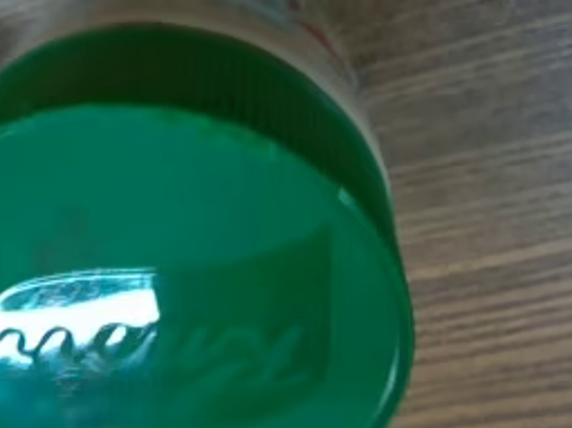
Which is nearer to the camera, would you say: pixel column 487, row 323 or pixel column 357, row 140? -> Pixel column 357, row 140
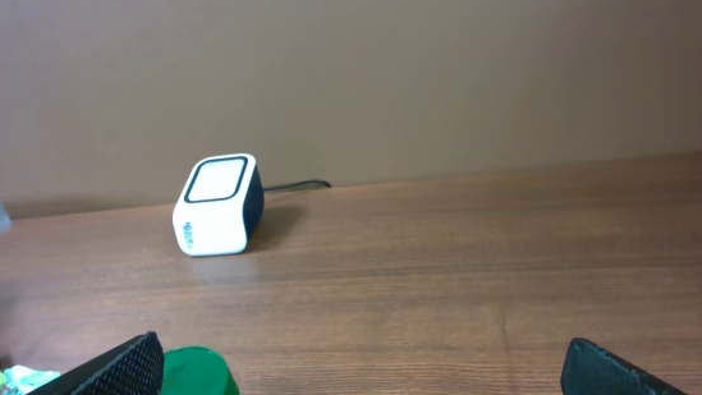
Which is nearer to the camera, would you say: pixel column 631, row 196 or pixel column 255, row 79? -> Pixel column 631, row 196
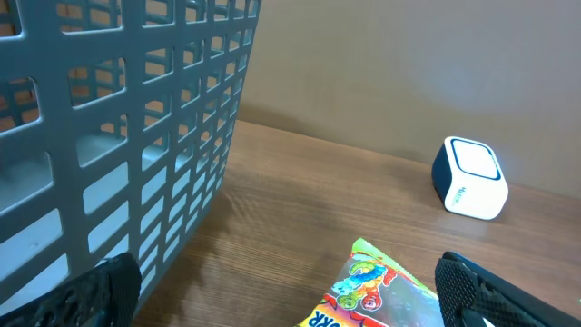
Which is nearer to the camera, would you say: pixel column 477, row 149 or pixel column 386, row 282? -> Pixel column 386, row 282
